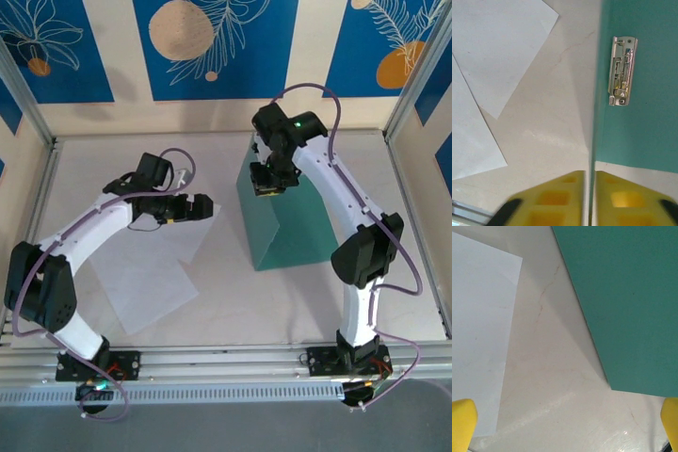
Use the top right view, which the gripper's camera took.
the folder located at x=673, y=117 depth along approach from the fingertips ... 17.7 centimetres
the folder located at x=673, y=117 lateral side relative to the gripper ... Right
